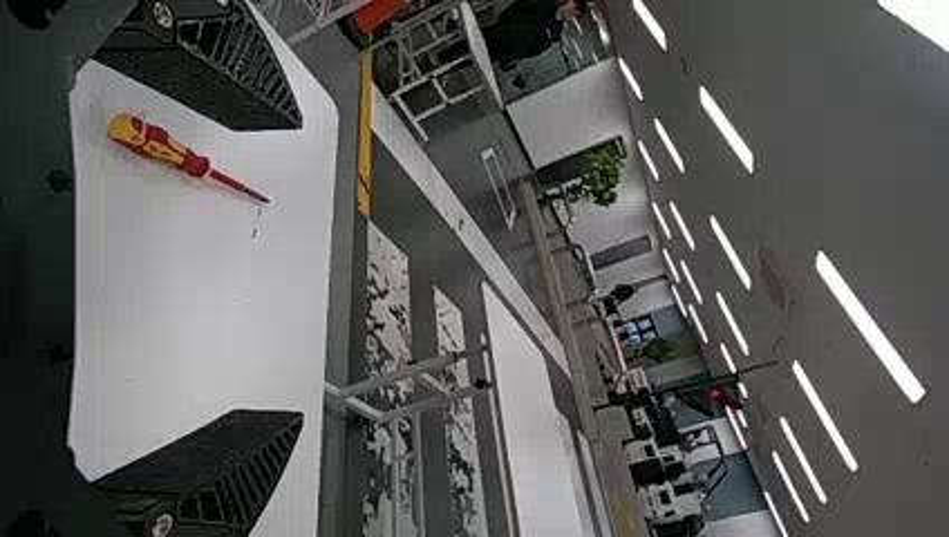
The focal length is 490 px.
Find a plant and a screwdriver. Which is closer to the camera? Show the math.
Plant: pixel (594, 189), depth ≈ 889.8 cm
Screwdriver: pixel (144, 137), depth ≈ 44.7 cm
Depths: 44.7 < 889.8
Closer to the camera: screwdriver
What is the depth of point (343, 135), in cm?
273.4
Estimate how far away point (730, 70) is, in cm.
486.0
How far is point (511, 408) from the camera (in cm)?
126.4
